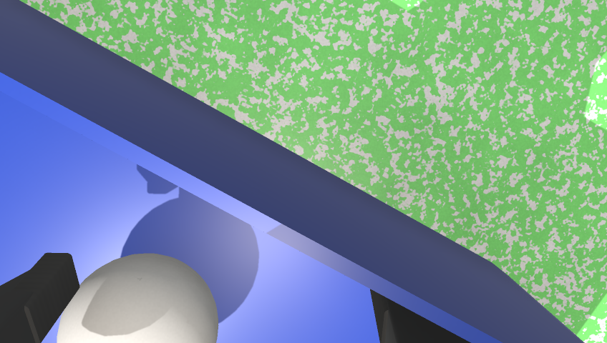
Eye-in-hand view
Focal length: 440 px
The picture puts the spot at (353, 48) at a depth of 6.1 inches.
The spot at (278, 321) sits 6.6 inches from the camera.
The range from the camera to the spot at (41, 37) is 4.3 inches.
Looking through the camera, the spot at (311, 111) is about 6.2 inches away.
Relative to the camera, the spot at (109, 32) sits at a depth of 6.0 inches.
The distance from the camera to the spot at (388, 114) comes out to 6.2 inches.
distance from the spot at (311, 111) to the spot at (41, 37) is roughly 3.3 inches
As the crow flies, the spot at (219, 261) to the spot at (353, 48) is 3.6 inches.
